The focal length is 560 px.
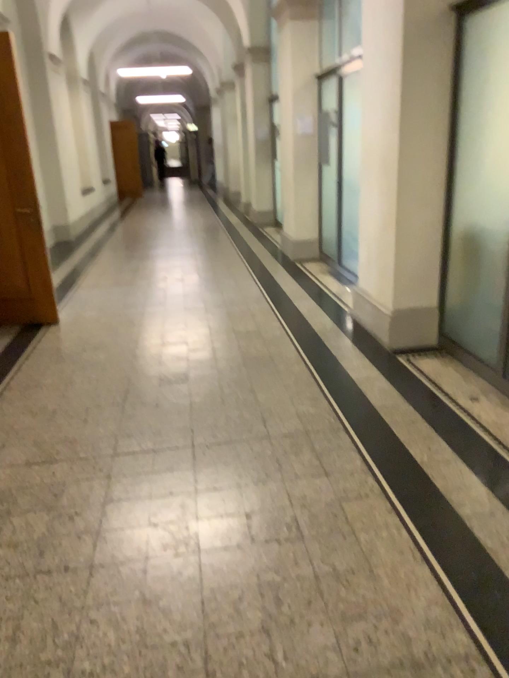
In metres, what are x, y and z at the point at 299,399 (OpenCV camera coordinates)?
(0.26, 0.38, 3.36)

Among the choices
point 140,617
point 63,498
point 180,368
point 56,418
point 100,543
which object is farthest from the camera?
point 180,368

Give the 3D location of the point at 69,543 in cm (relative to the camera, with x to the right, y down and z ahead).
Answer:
(-74, 81, 221)

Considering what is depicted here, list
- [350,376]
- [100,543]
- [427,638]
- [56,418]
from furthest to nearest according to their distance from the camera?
[350,376] > [56,418] > [100,543] > [427,638]

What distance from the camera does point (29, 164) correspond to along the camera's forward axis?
15.5 feet

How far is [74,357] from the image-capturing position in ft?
13.9

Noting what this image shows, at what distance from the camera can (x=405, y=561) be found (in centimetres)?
204

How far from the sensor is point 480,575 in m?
1.96

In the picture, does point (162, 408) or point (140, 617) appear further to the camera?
point (162, 408)

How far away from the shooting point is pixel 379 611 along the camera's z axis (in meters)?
1.83

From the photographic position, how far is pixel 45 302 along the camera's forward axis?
493 centimetres

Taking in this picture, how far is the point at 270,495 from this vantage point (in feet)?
8.06

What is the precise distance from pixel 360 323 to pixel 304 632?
3.15m

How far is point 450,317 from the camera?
4.02 m

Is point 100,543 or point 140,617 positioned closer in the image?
point 140,617

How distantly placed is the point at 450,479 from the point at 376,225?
2183mm

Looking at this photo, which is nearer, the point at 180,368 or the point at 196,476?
the point at 196,476

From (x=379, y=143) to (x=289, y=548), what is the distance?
2.88 metres

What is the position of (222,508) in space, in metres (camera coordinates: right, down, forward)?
(-0.14, 0.73, 2.38)

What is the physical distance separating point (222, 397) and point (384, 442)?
1.06 metres

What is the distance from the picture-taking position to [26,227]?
4.73 m

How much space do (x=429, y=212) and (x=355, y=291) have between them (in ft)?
4.00

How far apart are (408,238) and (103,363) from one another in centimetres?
233
